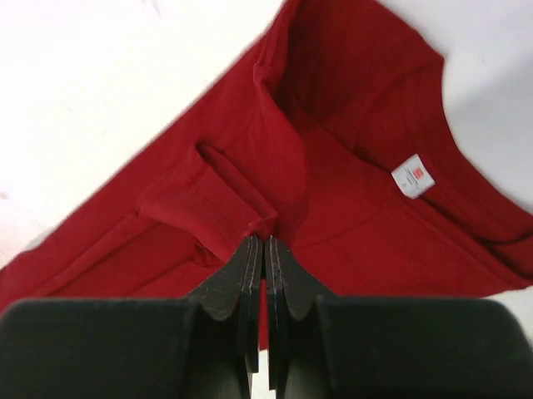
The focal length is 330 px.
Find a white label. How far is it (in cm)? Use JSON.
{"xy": [414, 174], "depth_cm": 24.8}
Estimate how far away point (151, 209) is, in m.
0.347
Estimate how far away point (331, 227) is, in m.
0.283
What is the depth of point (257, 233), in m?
0.151
